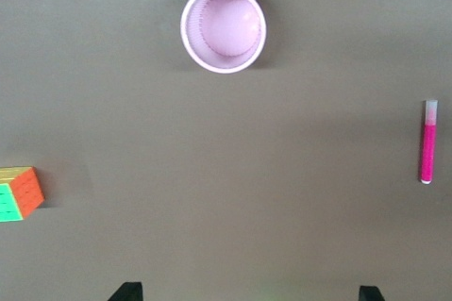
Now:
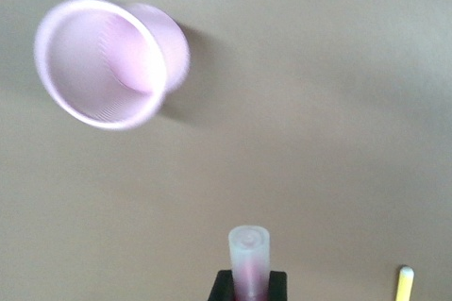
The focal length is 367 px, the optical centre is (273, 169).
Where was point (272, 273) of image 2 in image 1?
on the gripper
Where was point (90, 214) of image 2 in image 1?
[224, 165]
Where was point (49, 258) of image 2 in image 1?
[203, 211]
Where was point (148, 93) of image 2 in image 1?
[242, 53]
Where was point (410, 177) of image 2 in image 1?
out of view
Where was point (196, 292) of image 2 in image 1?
[317, 202]
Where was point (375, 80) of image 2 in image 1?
out of view
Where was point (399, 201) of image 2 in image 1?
[450, 70]
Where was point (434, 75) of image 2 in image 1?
out of view
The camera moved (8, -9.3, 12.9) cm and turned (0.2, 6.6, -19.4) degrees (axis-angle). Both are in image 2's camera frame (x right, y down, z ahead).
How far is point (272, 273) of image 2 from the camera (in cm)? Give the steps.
Match in image 1: it moves with the camera, so can't triangulate
Depth ≈ 15.9 cm
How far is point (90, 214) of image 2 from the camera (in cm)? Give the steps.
Match in image 1: (224, 165)
Lens distortion: small
Corrected for the turn = (224, 165) rotated by (-0.2, -6.6, 19.4) degrees = (185, 143)
Shift in x = 185 - 90 = 95 px
Pixels from centre = 185 - 273 = -88 px
Depth = (focal length · move right - pixels from centre · move ahead) / shift = (367 · 8 - (-88) · 12.9) / 95 = (2936 - (-1135.2)) / 95 = 4071.2 / 95 = 42.9 cm
